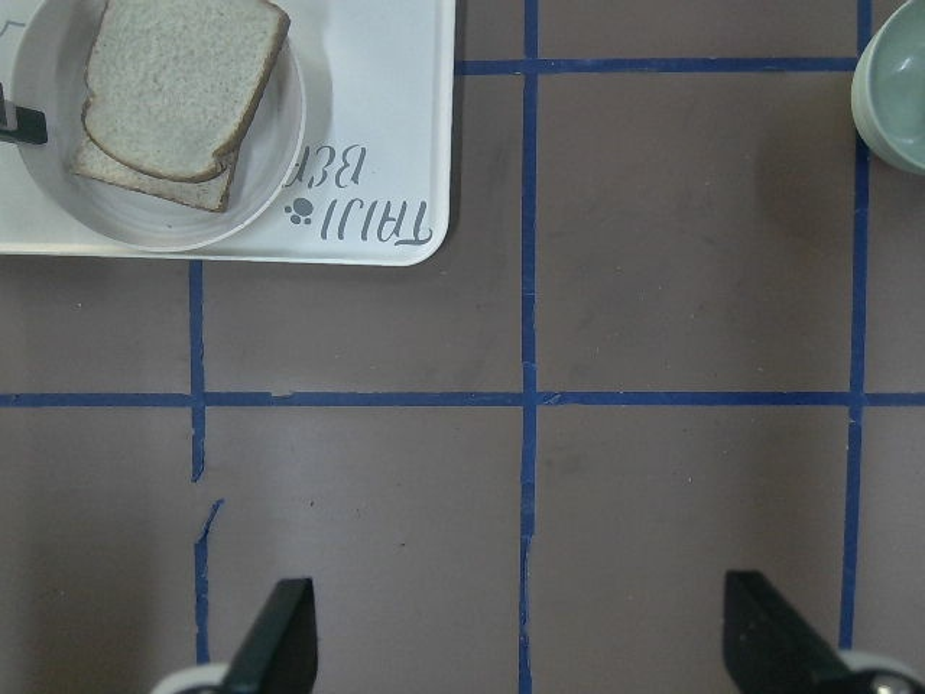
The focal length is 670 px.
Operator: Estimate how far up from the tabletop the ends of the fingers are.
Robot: I'd estimate 335mm.
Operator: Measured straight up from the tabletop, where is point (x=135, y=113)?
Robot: It's 44mm up.
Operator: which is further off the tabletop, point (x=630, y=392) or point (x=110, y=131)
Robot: Point (x=110, y=131) is higher.
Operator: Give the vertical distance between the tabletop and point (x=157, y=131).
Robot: It's 42mm up.
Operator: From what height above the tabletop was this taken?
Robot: The camera is at 491mm.
